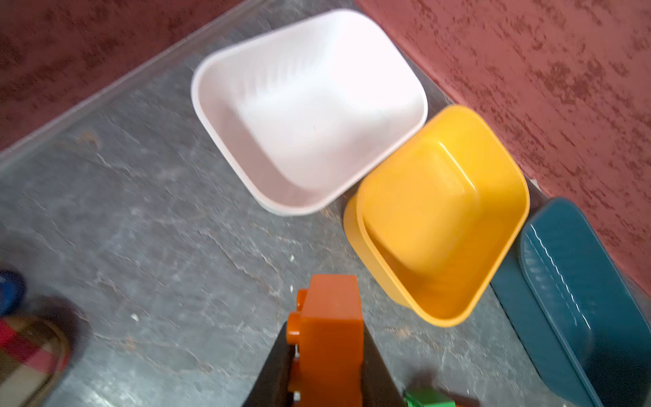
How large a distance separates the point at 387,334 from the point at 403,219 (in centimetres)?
13.0

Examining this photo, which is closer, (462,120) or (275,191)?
(275,191)

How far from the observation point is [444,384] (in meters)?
0.270

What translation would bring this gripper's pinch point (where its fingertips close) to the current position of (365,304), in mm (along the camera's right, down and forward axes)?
(50, 59, 169)

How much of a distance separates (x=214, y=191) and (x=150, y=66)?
20.1 cm

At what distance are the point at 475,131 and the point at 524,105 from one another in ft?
0.456

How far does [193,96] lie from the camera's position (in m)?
0.192

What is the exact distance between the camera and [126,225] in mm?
212

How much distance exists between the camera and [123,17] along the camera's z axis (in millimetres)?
244

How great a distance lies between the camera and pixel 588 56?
0.957 feet

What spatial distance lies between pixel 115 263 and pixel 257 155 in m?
0.161

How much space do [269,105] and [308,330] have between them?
26.8cm

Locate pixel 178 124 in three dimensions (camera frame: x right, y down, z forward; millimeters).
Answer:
(-156, -77, 247)

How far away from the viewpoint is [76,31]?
220 mm

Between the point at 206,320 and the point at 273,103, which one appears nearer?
the point at 206,320

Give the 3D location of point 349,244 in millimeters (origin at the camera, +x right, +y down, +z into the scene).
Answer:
(31, 47, 274)

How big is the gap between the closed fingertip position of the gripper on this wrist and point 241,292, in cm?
16.0

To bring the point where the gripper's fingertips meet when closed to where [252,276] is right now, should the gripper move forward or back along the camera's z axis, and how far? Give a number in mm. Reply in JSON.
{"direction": "forward", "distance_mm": 140}

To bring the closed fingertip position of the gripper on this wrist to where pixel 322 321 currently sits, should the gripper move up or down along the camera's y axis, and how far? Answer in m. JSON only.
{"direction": "up", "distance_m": 0.019}

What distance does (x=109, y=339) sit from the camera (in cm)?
18.9

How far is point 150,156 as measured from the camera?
232mm

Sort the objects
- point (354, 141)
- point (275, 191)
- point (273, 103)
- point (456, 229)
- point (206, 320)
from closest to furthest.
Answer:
1. point (206, 320)
2. point (275, 191)
3. point (273, 103)
4. point (354, 141)
5. point (456, 229)

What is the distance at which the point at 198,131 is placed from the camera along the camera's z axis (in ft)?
0.826

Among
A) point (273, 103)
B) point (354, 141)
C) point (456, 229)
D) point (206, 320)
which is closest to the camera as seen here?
point (206, 320)

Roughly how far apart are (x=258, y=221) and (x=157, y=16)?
26.2cm

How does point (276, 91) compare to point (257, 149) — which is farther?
point (276, 91)

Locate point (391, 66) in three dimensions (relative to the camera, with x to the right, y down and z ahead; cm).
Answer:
(8.8, -16.1, 29.2)
